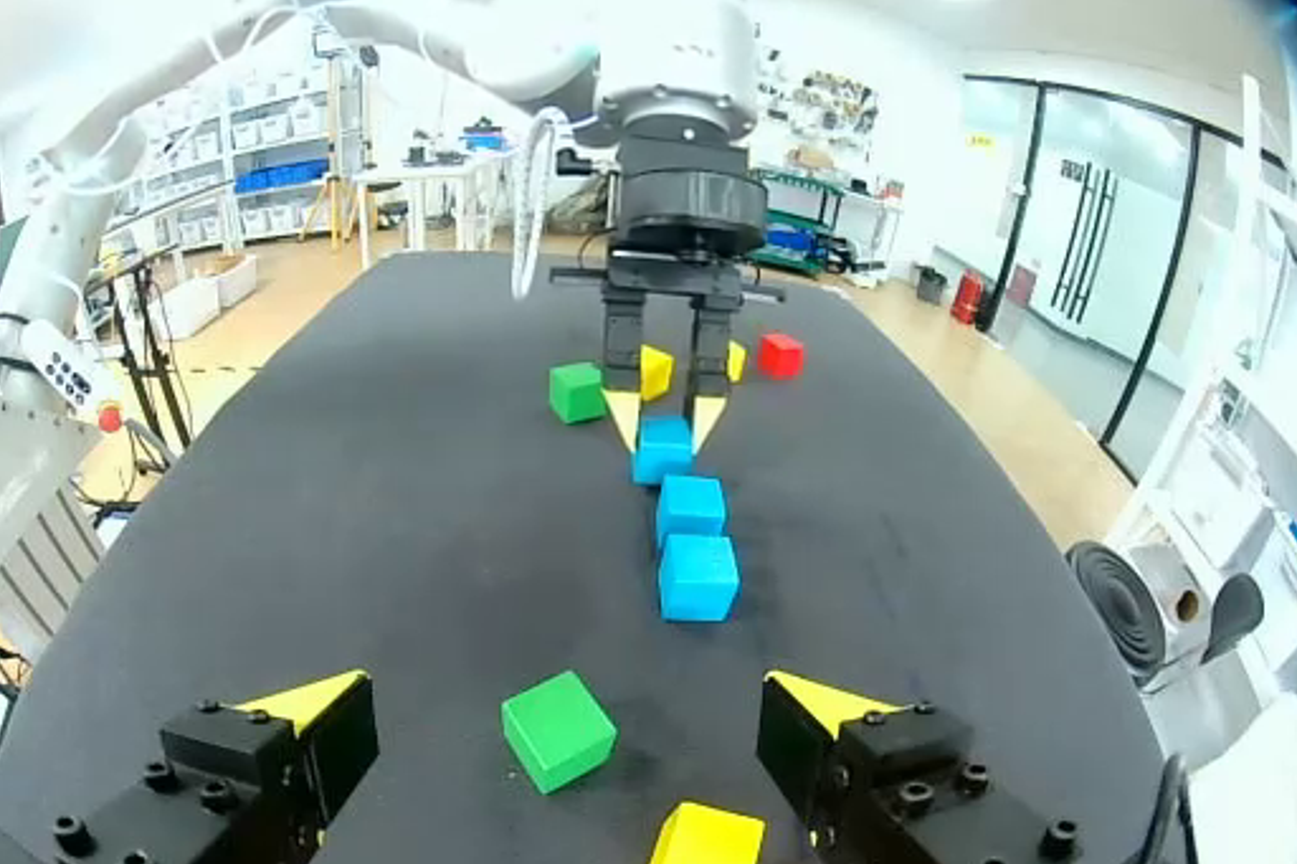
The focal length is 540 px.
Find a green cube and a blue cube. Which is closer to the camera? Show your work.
Green cube: pixel (556, 725), depth: about 17.0 cm
Blue cube: pixel (697, 563), depth: about 23.6 cm
Compare the depths: 17.0 < 23.6
Closer: green cube
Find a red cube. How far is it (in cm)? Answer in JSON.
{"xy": [781, 353], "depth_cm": 44.2}
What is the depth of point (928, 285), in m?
3.733
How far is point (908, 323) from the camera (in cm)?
315.8
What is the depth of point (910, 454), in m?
0.380
